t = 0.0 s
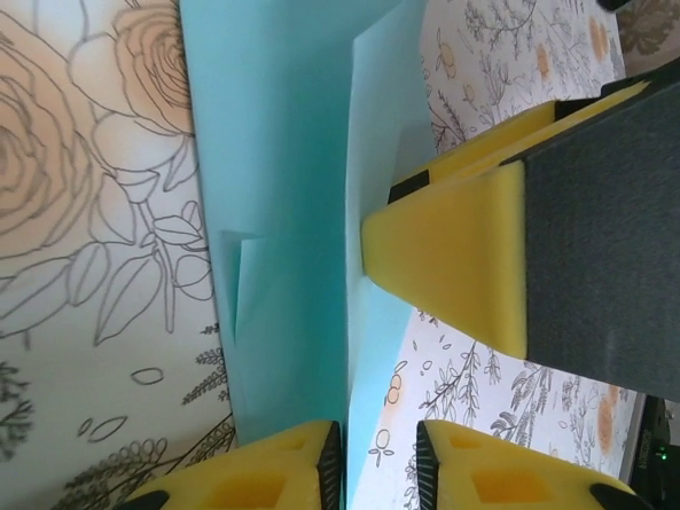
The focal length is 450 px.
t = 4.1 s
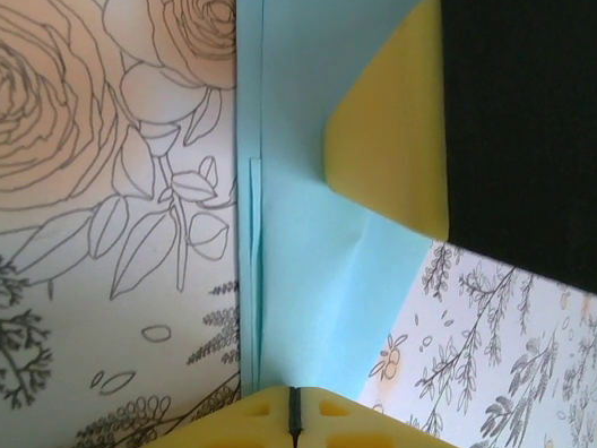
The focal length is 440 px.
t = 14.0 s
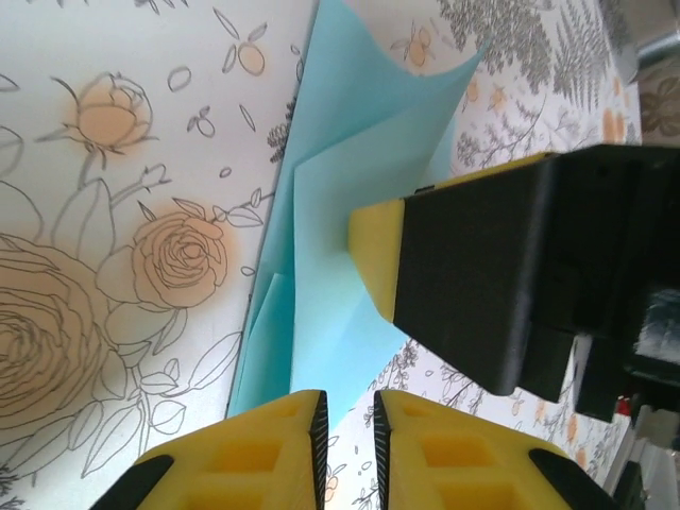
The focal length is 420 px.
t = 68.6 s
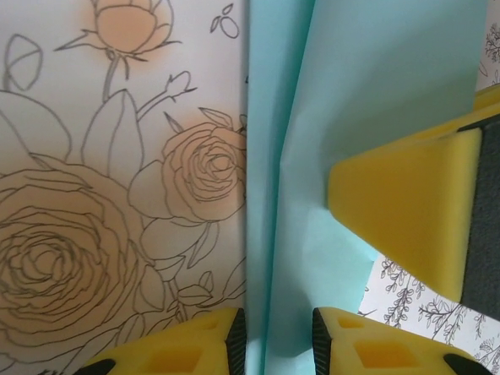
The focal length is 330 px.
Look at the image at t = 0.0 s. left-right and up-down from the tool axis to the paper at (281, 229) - left: 0.02 m, up: 0.04 m
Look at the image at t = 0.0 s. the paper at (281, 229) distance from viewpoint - 0.11 m
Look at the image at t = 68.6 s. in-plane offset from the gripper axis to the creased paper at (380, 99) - right: 0.03 m, up: 0.06 m
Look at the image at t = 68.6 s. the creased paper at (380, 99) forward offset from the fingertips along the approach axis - 0.03 m
